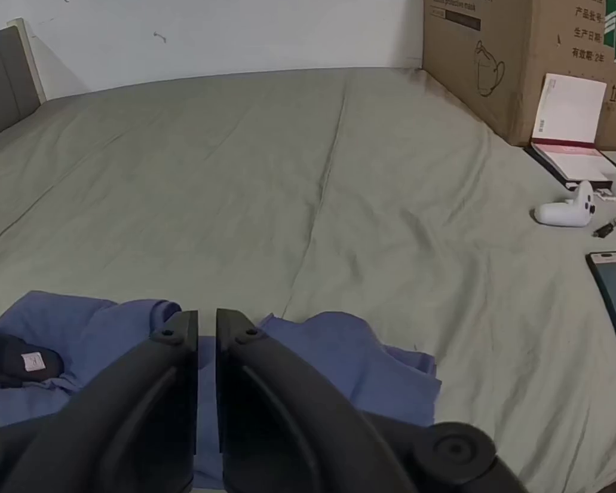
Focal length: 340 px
Prompt: Which is closer: the spot at pixel (170, 66), the spot at pixel (319, 101)?
Response: the spot at pixel (319, 101)

Prompt: Is the spot at pixel (472, 31) nearer the camera than the spot at pixel (476, 214), or is it the reverse?
Response: the spot at pixel (476, 214)

Prompt: Could you estimate how far the spot at pixel (374, 290) is from the camera?
Response: 37 centimeters

